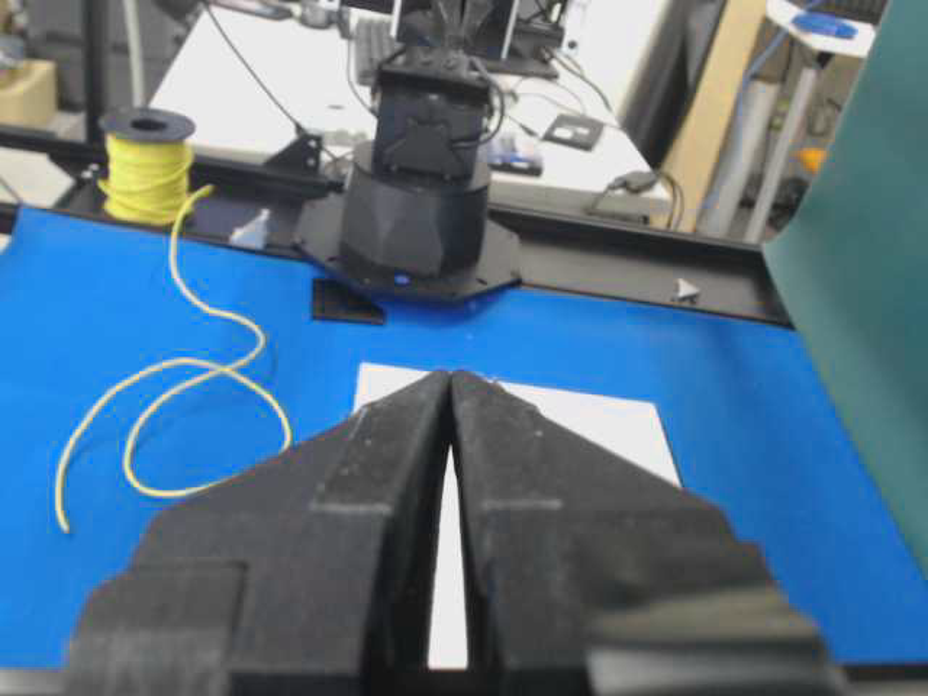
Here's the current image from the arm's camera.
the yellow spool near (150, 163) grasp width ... 6.8 centimetres
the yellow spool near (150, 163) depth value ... 78.3 centimetres
